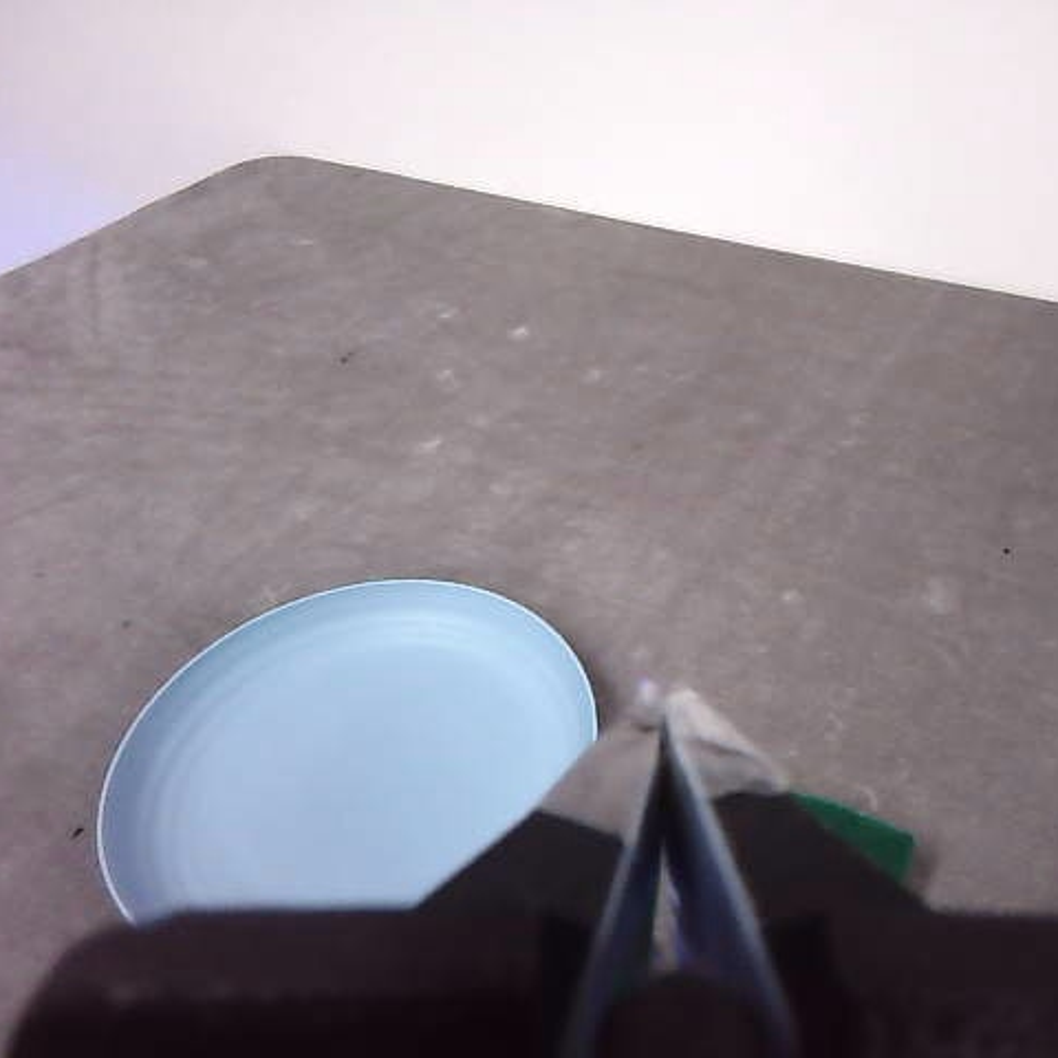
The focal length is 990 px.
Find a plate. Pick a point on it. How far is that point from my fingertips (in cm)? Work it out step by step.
Where the fingertips would meet: pixel (664, 717), depth ≈ 13.4 cm
Plate: pixel (362, 737), depth ≈ 44.3 cm
Ahead = object depth − fingertip depth = 44.3 − 13.4 = 30.9 cm
Right of the fingertips ≈ -13.5 cm
Down from the fingertips ≈ 6.8 cm
Total distance = √(ahead² + right² + down²) = √(30.9² + (-13.5)² + 6.8²) = 34.4 cm
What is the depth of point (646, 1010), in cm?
8.0
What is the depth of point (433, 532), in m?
0.559
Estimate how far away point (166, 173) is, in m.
1.058
